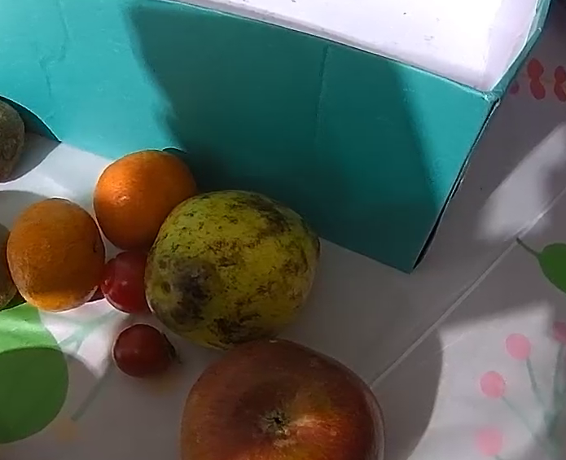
1. what is distance of pixel 537,57 to the camera
about 14.0 inches
2. How far away from the viewer does pixel 481,15 sit?
about 14.2 inches
3. Give the depth of pixel 410,330 relative to the camera.
about 9.9 inches
4. Determine the distance from pixel 533,373 to pixel 168,58.
about 7.8 inches
5. Pixel 348,251 — depth?
about 10.6 inches
